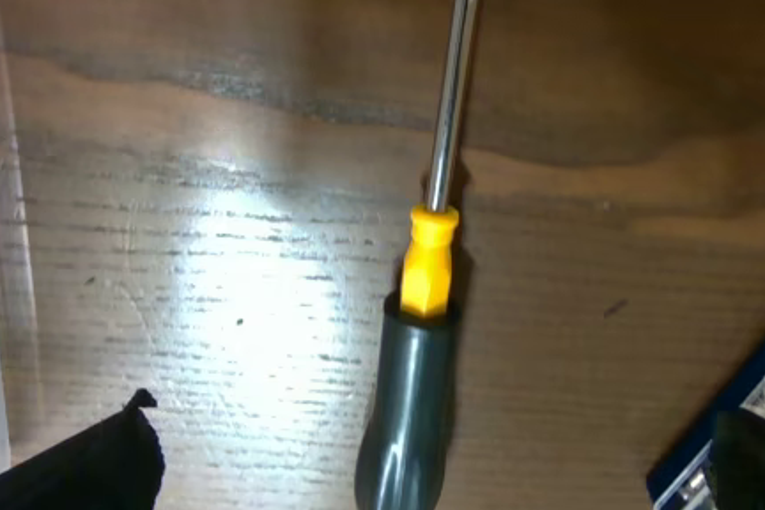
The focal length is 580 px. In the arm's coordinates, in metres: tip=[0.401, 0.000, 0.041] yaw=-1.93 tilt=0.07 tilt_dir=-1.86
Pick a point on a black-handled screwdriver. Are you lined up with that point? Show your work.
Black-handled screwdriver: at (401, 466)
Spot straight below the gripper: (416, 333)
Error right in the picture: about -0.004 m
Error up in the picture: about -0.039 m
Picture right, in the arm's axes = (cos(yaw), sin(yaw)) = (cos(-1.93), sin(-1.93)) = (-0.352, -0.936)
Picture up, in the arm's axes = (-sin(yaw), cos(yaw)) = (0.936, -0.352)
Move = error right * picture right + error up * picture up = -0.004 * (-0.352, -0.936) + (-0.039) * (0.936, -0.352) = (-0.035, 0.017) m
Target = tip + move = (0.401, 0.000) + (-0.035, 0.017) = (0.366, 0.017) m
Distance to move = sqrt((-0.035)^2 + 0.017^2) = 0.039 m
Lined up (within 0.02 m)? 0.039 >= 0.02, so no
